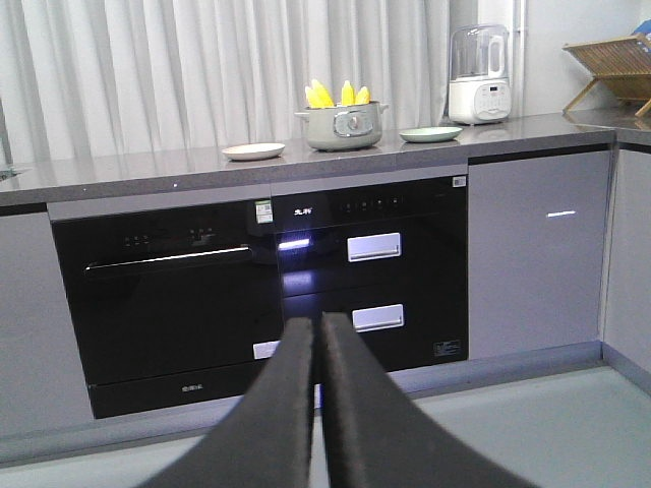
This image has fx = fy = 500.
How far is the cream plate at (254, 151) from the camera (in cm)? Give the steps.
True size ≈ 17.9 cm
Edge pixels: (223, 153), (283, 150)
Size in pixels = √((283 − 223)² + (153 − 150)²) = 60 px
Distance from the camera = focal length × true size ÷ size in pixels = 500 × 17.9 ÷ 60 = 149.2 cm
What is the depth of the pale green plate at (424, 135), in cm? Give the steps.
True size ≈ 18.1 cm
Edge pixels: (400, 137), (460, 133)
Size in pixels = √((460 − 400)² + (137 − 133)²) = 60 px
Distance from the camera = focal length × true size ÷ size in pixels = 500 × 18.1 ÷ 60 = 150.8 cm
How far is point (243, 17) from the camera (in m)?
1.874
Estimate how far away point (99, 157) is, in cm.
188.4
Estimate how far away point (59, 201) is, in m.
1.331
